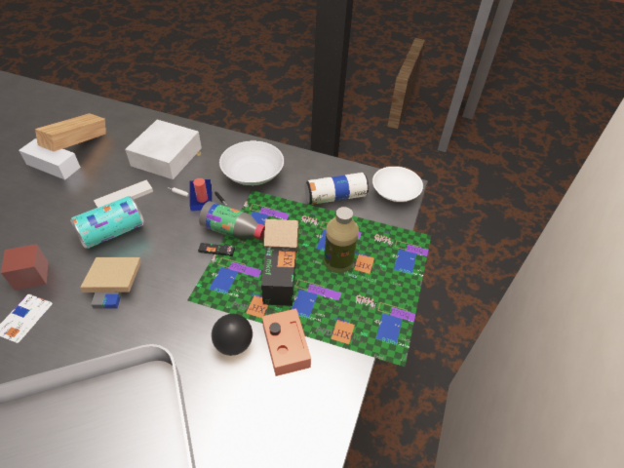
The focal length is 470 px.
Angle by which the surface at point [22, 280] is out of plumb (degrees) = 0 deg
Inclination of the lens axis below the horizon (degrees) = 49 deg
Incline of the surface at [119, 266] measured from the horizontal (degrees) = 12 deg
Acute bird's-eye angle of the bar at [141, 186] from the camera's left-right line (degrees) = 35 deg
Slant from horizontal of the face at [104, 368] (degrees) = 90 deg
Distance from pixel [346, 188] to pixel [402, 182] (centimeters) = 15.7 cm
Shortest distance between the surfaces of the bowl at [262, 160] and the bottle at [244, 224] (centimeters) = 7.8 cm
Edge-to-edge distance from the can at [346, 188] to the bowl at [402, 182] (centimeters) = 1.8 cm
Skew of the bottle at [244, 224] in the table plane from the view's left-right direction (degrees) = 22 deg
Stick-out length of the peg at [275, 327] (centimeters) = 1.2 cm
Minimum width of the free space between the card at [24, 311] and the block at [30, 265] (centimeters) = 1.6 cm
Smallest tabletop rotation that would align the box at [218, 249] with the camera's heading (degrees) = 85 deg
